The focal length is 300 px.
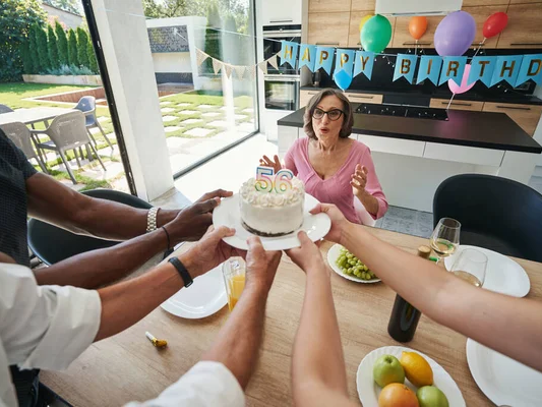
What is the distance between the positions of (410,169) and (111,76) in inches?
127

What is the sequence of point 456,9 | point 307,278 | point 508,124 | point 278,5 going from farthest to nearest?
point 278,5 > point 456,9 > point 508,124 > point 307,278

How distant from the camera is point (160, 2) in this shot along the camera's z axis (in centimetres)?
355

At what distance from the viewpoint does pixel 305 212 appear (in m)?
1.19

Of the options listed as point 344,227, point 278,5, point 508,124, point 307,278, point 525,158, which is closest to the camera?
point 307,278

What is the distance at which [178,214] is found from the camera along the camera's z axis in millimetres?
1349

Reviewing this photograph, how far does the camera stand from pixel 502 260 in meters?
1.23

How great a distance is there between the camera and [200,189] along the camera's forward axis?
4.03 m

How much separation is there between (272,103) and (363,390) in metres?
5.54

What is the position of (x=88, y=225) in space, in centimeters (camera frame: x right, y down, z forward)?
(-78, 9, 130)

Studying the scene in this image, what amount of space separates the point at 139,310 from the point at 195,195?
10.4 ft

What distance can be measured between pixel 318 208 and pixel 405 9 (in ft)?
13.3

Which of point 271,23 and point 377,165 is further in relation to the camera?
point 271,23

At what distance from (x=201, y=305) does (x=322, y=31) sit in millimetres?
4974

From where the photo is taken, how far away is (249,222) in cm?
112

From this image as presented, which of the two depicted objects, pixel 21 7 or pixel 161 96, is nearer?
pixel 21 7

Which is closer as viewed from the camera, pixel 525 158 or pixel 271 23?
pixel 525 158

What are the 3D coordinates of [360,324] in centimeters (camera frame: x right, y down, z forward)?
(29, 39, 97)

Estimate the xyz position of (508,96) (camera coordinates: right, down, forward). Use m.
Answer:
(3.31, -1.49, 4.20)

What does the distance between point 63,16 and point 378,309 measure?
3.34 m

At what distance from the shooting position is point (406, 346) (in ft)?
2.93

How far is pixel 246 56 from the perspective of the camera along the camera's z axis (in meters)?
5.84

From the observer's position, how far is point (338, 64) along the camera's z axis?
266 cm
